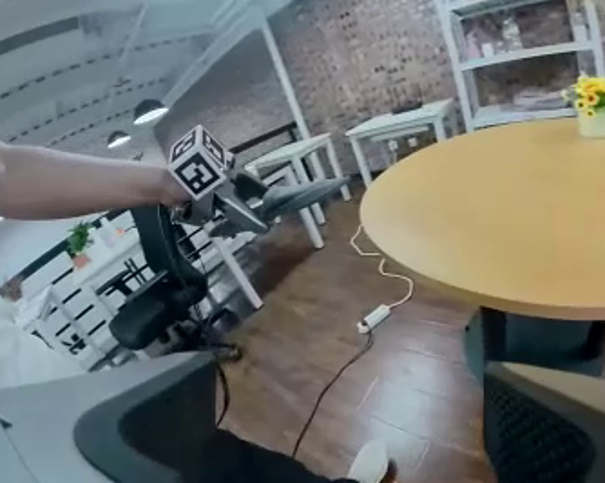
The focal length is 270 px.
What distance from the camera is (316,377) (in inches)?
54.13

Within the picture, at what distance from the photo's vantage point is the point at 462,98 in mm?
1866

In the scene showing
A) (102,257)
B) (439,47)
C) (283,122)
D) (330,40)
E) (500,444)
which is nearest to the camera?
(500,444)

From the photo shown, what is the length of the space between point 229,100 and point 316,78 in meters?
2.126

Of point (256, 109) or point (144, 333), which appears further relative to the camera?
point (256, 109)

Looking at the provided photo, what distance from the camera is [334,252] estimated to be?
242.6 cm

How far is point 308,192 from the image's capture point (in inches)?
18.08

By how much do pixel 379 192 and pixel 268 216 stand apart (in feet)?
1.629

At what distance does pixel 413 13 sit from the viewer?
2.261 m

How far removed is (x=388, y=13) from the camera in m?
2.431

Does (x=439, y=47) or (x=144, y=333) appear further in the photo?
(x=439, y=47)

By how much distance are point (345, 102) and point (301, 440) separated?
3782 millimetres

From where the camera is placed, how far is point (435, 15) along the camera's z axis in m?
2.134

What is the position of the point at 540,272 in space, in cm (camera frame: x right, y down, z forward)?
(36.0, 5.4, 32.1)

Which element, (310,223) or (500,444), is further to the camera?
(310,223)

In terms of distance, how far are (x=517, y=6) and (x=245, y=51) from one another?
3.995 meters

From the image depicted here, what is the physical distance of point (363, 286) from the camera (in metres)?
1.842

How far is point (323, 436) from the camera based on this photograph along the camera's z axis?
1072 millimetres

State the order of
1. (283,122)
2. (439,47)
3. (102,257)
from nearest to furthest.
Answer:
1. (102,257)
2. (439,47)
3. (283,122)

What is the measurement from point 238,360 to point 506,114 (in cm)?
282.6

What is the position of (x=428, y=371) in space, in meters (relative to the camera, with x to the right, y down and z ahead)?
(0.561, 0.614, 1.108)

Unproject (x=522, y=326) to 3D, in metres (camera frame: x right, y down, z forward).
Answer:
(1.015, 0.424, 1.004)

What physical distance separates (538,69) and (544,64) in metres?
0.080
